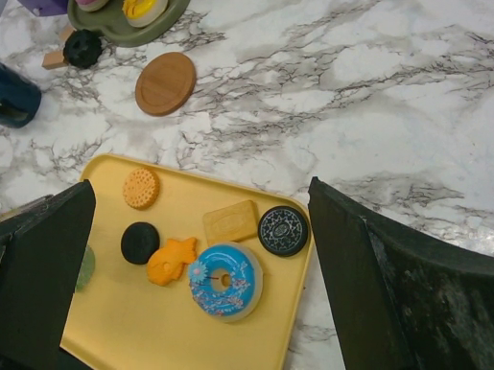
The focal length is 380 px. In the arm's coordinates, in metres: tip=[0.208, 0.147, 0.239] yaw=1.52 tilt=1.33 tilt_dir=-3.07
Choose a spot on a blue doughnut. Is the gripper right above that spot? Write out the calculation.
Blue doughnut: at (233, 302)
Spot straight below the gripper: (322, 258)
Offset right in the image ≈ -0.073 m
Offset up in the image ≈ -0.036 m
Image right, in the arm's axes = (cos(yaw), sin(yaw)) = (cos(1.52), sin(1.52)) = (0.051, 0.999)
Image up, in the arm's axes = (-sin(yaw), cos(yaw)) = (-0.999, 0.051)
Move = offset right · image right + offset up · image up = -0.073 · (0.051, 0.999) + (-0.036) · (-0.999, 0.051) = (0.032, -0.075) m
Target = tip + move = (0.208, 0.147) + (0.032, -0.075) = (0.240, 0.072) m
Length of the move = √(0.032² + (-0.075)²) = 0.082 m
Lined up (within 0.02 m)? 0.082 ≥ 0.02, so no
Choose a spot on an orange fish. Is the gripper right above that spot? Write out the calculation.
Orange fish: at (167, 264)
Spot straight below the gripper: (322, 258)
Offset right in the image ≈ -0.152 m
Offset up in the image ≈ 0.002 m
Image right, in the arm's axes = (cos(yaw), sin(yaw)) = (cos(1.52), sin(1.52)) = (0.051, 0.999)
Image up, in the arm's axes = (-sin(yaw), cos(yaw)) = (-0.999, 0.051)
Move = offset right · image right + offset up · image up = -0.152 · (0.051, 0.999) + 0.002 · (-0.999, 0.051) = (-0.010, -0.152) m
Target = tip + move = (0.208, 0.147) + (-0.010, -0.152) = (0.198, -0.005) m
Length of the move = √((-0.010)² + (-0.152)²) = 0.152 m
Lined up (within 0.02 m)? 0.152 ≥ 0.02, so no
